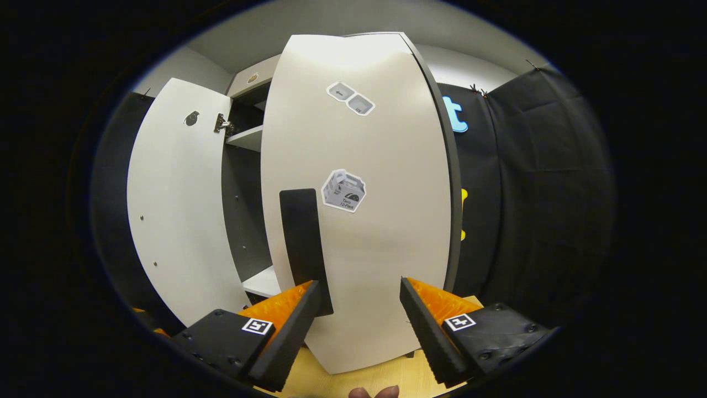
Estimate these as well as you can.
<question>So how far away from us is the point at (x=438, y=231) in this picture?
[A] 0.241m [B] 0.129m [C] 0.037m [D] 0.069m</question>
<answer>A</answer>
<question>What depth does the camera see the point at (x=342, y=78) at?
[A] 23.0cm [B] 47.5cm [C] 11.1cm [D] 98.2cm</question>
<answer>A</answer>
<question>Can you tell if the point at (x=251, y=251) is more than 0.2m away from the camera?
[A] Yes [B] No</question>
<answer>A</answer>
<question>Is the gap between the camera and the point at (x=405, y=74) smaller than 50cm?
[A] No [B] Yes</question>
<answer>B</answer>
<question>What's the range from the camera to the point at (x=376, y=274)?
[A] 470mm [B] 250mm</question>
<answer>B</answer>
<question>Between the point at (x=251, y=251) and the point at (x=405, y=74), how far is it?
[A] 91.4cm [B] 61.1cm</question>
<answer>B</answer>
